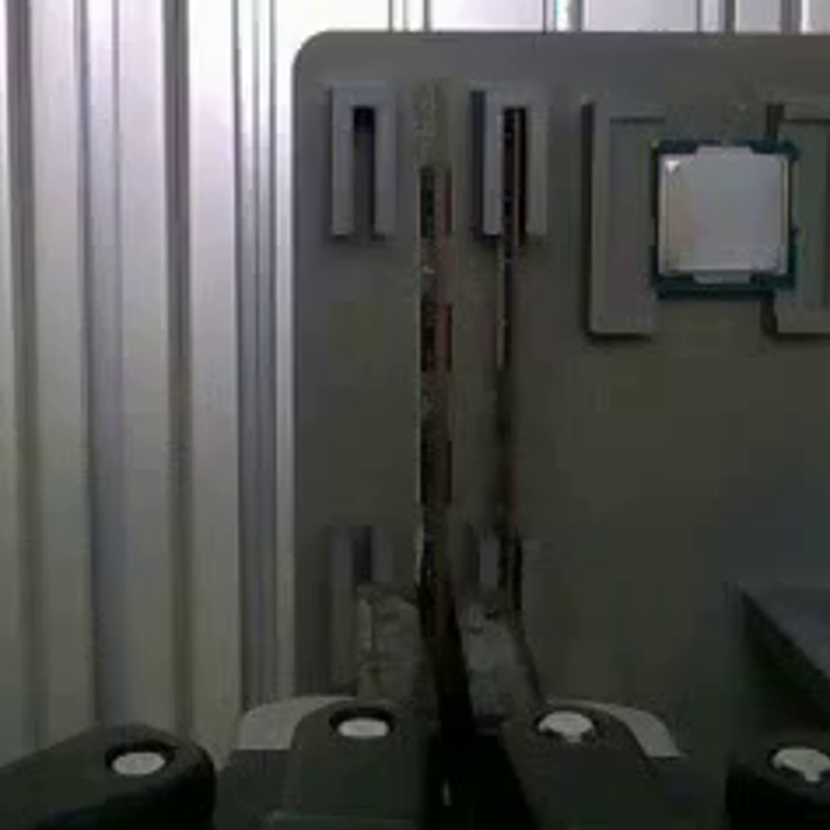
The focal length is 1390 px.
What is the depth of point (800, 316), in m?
0.340
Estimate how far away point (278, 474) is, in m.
0.358
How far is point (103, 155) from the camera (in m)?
0.350
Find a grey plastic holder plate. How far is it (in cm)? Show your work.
Location: (705, 439)
Edge pixels: (695, 36), (695, 747)
Apparent size = 747 - 36 = 711 px
Real size: about 18.3 cm
Distance from the camera = focal length * real size / apparent size = 1390 * 18.3 / 711 = 35.8 cm
